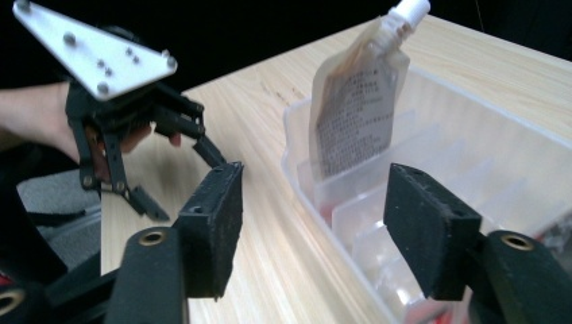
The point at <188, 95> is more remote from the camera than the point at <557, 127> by 7 inches.
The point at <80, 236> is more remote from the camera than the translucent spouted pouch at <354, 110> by 36 inches.
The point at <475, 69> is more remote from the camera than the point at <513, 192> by 7 inches.
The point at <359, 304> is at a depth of 9 inches.
